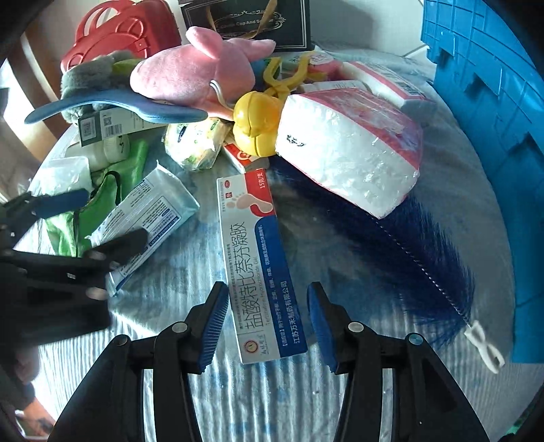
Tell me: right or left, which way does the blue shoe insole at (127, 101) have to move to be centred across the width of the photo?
right
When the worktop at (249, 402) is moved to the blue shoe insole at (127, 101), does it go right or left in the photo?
left
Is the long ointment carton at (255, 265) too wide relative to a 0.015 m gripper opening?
yes
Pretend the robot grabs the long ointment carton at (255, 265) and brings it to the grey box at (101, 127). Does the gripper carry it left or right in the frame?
left
